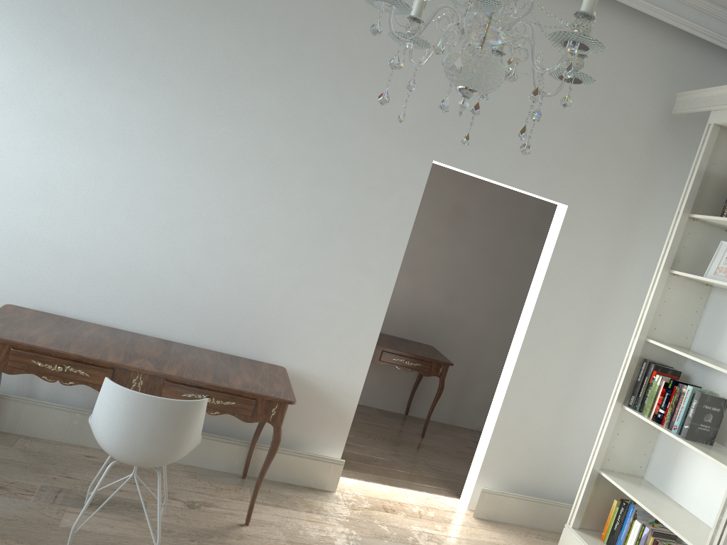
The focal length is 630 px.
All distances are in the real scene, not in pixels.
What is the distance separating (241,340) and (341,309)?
0.58 metres

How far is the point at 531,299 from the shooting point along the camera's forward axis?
392 cm

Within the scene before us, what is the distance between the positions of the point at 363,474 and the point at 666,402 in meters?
1.86

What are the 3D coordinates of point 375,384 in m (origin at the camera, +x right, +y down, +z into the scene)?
(0.11, 0.97, 5.47)

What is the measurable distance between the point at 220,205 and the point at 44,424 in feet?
4.76

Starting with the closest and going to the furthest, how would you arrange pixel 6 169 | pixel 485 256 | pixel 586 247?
pixel 6 169 → pixel 586 247 → pixel 485 256

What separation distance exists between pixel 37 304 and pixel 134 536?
131cm

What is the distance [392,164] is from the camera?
11.6 feet

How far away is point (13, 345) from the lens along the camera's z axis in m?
2.67

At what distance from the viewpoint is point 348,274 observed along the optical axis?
3.58m

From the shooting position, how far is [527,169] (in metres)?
3.71

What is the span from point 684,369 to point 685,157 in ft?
4.31

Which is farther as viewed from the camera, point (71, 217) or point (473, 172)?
point (473, 172)

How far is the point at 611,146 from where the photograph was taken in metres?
3.81

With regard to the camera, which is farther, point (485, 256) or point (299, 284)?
point (485, 256)

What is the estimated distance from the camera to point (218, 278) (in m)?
3.42

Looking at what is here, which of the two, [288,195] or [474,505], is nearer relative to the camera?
[288,195]

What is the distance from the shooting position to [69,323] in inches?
123

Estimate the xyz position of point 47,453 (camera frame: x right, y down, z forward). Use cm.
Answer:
(-158, 90, 315)

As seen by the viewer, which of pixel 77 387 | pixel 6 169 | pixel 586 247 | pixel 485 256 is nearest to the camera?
pixel 6 169

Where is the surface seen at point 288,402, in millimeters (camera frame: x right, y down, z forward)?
(-352, 608, 2957)

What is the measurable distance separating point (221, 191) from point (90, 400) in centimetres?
133

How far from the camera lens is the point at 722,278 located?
3.36 metres
